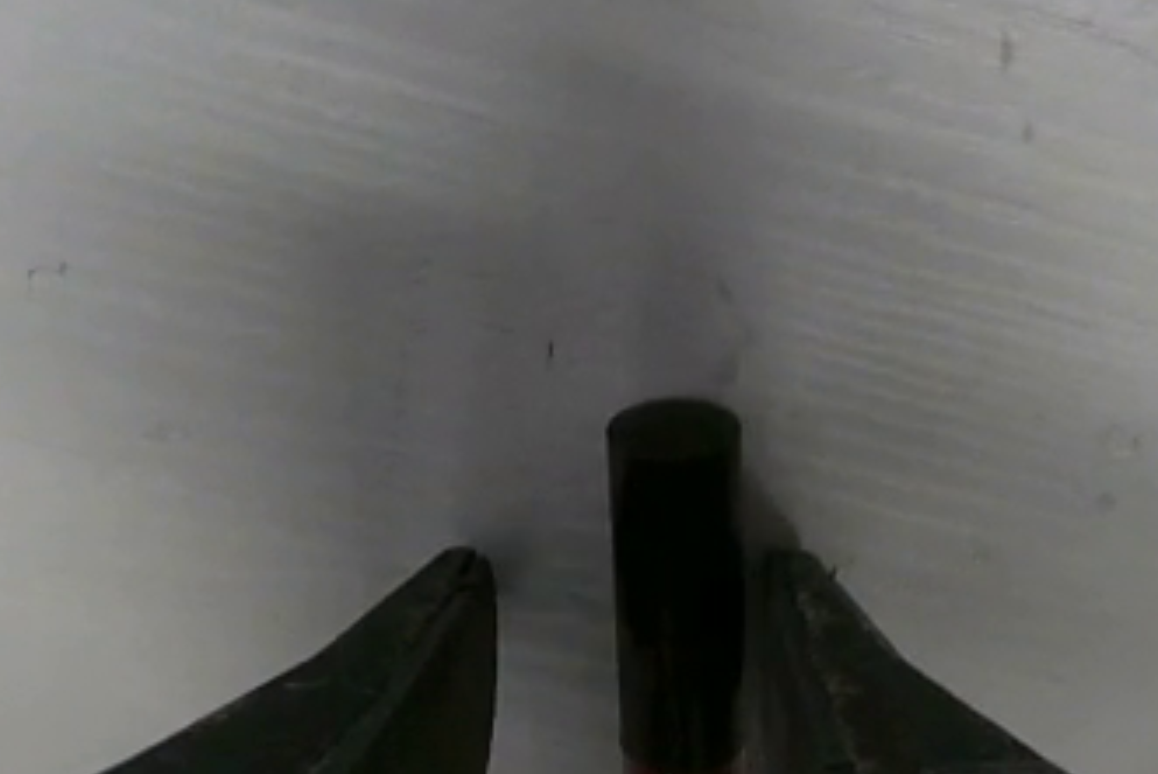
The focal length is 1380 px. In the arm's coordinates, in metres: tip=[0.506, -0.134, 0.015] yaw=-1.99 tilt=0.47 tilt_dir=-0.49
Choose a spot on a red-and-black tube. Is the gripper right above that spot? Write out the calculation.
Red-and-black tube: pixel (673, 453)
Going straight down, the gripper lands at: (624, 577)
Error right in the image: about 0.005 m
Error up in the image: about 0.019 m
Image right, in the arm's axes = (cos(yaw), sin(yaw)) = (cos(-1.99), sin(-1.99)) = (-0.407, -0.913)
Image up, in the arm's axes = (-sin(yaw), cos(yaw)) = (0.913, -0.407)
Move = error right * image right + error up * image up = 0.005 * (-0.407, -0.913) + 0.019 * (0.913, -0.407) = (0.015, -0.012) m
New position = tip + move = (0.506, -0.134) + (0.015, -0.012) = (0.521, -0.146) m
Length of the move = sqrt(0.015^2 + (-0.012)^2) = 0.019 m
Lined up (within 0.02 m)? 0.019 < 0.02, so yes
